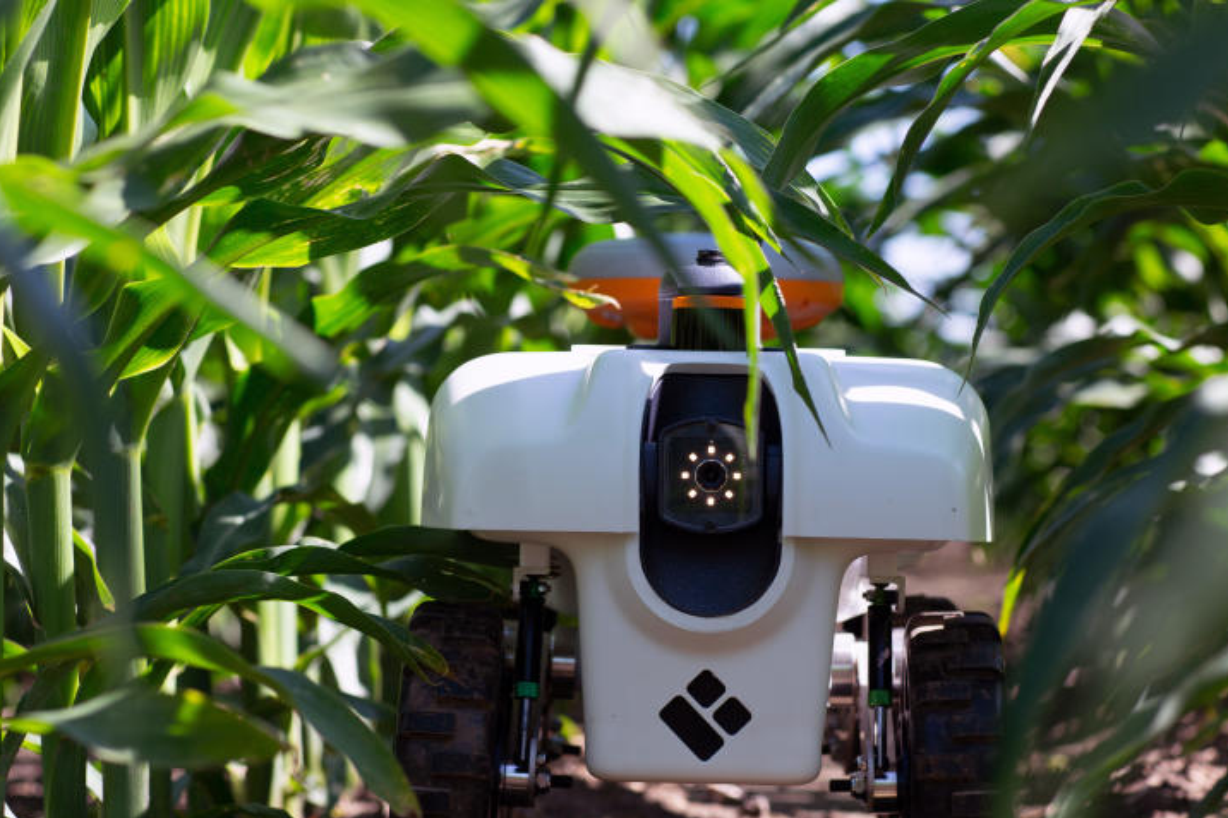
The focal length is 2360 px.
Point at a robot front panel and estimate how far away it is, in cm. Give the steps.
Location: (707, 529)
Edge pixels: (424, 513), (985, 539)
Apparent size = √((985 − 424)² + (539 − 513)²) = 562 px
Actual size ≈ 32.0 cm
Depth = focal length × actual size ÷ apparent size = 2360 × 32.0 ÷ 562 = 134.4 cm
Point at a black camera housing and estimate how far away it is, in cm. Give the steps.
Location: (710, 494)
Edge pixels: (705, 374), (714, 616)
Apparent size = √((714 − 705)² + (616 − 374)²) = 242 px
Actual size ≈ 13.8 cm
Depth = focal length × actual size ÷ apparent size = 2360 × 13.8 ÷ 242 = 134.6 cm
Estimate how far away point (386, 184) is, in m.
1.267
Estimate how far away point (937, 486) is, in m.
1.317
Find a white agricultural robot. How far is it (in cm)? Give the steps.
Location: (704, 583)
Edge pixels: (426, 522), (992, 625)
Apparent size = √((992 − 426)² + (625 − 522)²) = 575 px
Actual size ≈ 33.0 cm
Depth = focal length × actual size ÷ apparent size = 2360 × 33.0 ÷ 575 = 135.4 cm
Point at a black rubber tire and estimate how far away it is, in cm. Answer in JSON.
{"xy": [947, 772], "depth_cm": 136.7}
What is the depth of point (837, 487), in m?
1.313
